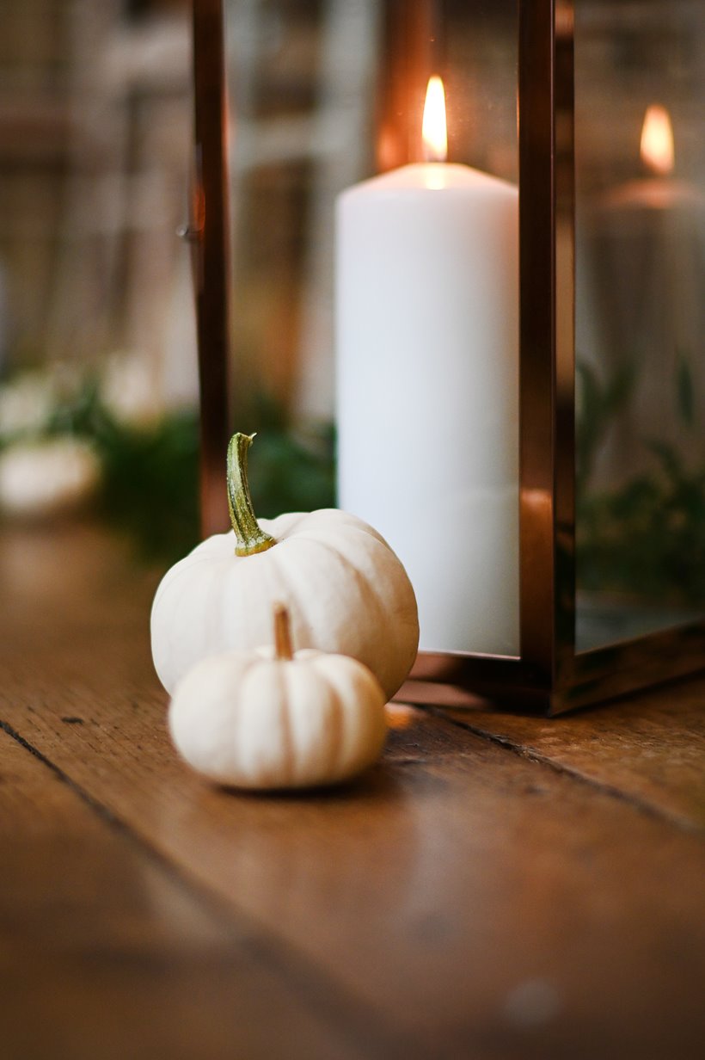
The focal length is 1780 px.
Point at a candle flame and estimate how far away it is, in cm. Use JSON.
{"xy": [434, 122], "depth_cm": 67.2}
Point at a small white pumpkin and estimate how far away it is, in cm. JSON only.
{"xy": [293, 575], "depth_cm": 60.2}
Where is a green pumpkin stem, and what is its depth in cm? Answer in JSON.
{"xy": [243, 501], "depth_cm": 62.4}
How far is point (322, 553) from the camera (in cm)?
60.5
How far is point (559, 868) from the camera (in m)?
0.51
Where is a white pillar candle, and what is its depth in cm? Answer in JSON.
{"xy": [434, 391], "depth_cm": 66.8}
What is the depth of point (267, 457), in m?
0.79
